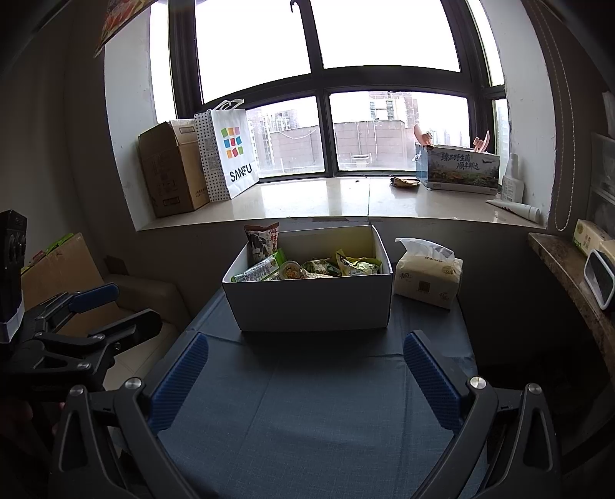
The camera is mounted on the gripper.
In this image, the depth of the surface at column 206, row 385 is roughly 344 mm.
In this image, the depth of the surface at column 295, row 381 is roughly 343 mm.
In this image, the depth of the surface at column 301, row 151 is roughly 1059 mm.
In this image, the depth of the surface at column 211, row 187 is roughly 911 mm.
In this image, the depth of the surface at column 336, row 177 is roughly 1014 mm.
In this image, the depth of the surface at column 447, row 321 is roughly 389 mm.
